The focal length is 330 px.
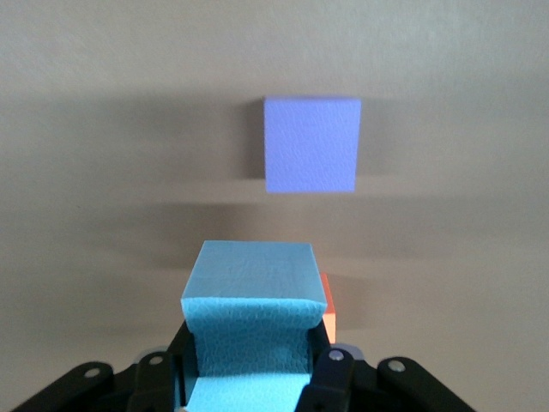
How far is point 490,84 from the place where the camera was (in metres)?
0.256

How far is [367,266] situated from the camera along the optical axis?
319 mm

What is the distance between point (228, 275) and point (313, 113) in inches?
4.52

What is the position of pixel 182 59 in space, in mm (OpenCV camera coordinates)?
(-71, -112, 249)

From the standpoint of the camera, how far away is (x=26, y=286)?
0.329 meters

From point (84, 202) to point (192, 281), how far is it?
209 millimetres

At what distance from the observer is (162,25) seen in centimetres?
24.1

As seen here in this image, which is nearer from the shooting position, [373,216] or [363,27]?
[363,27]

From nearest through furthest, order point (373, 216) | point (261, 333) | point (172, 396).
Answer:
point (172, 396) < point (261, 333) < point (373, 216)

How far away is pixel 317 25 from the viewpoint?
0.241 meters

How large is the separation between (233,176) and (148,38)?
122 mm

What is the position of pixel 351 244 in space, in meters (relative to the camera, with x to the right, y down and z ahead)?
(0.070, 0.034, 0.310)

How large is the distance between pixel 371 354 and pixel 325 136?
26.7cm

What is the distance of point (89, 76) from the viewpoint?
10.01 inches

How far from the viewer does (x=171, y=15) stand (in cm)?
23.8

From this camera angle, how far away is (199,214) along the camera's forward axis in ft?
0.978

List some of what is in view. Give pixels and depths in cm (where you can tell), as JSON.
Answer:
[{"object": "orange block", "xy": [328, 313]}, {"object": "purple block", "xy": [310, 144], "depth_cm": 21.2}, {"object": "blue block", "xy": [250, 287], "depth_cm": 13.6}]

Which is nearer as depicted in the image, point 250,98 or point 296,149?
point 296,149
